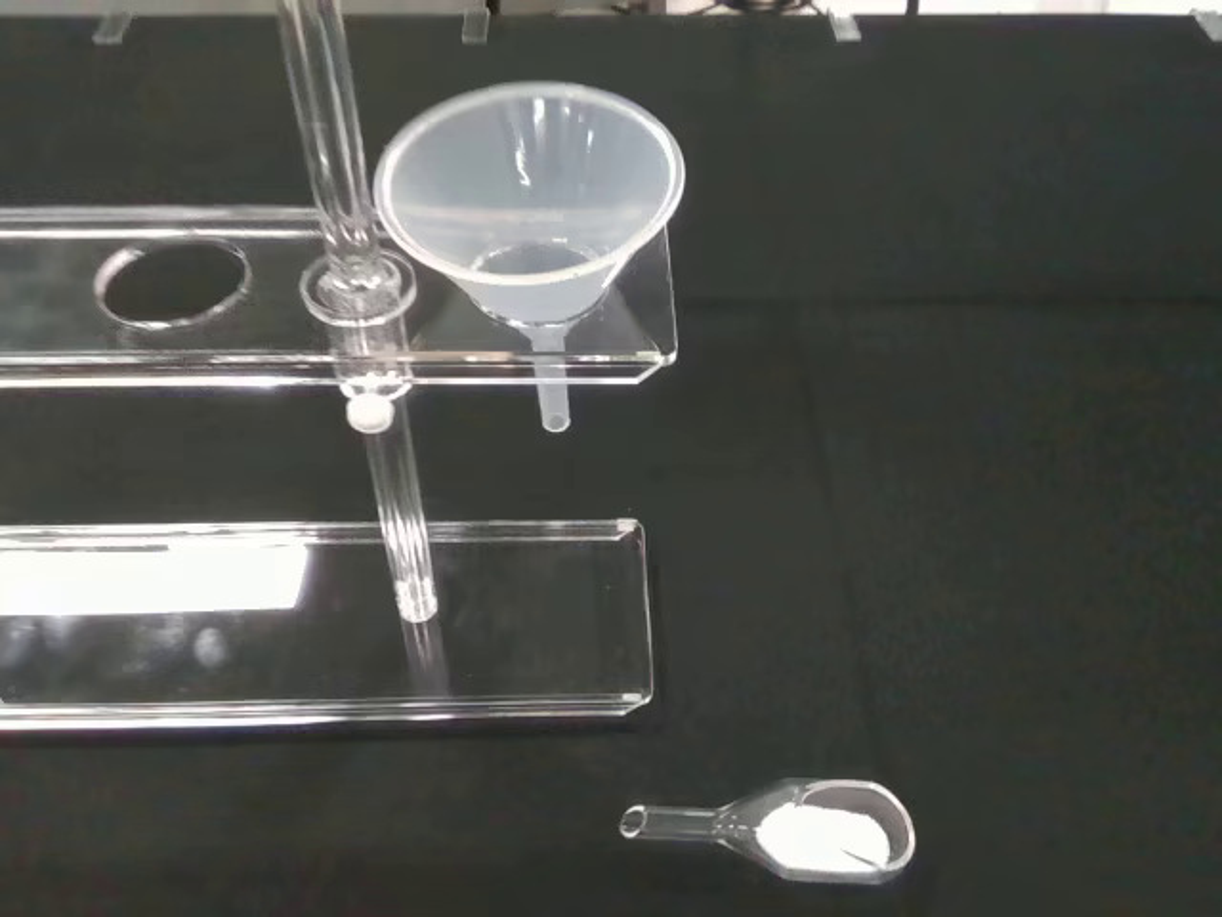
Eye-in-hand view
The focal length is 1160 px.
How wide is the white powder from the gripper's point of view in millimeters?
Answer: Close to 23 mm.
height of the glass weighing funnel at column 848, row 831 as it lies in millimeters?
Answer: It's 16 mm tall.
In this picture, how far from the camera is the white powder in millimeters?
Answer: About 432 mm from the camera.
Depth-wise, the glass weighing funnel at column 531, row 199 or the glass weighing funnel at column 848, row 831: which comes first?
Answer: That's the glass weighing funnel at column 531, row 199.
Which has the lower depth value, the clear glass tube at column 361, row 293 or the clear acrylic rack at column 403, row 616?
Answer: The clear glass tube.
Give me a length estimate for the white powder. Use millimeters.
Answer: Roughly 48 mm.
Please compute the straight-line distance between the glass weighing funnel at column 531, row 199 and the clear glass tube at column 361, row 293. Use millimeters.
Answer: I get 62 mm.
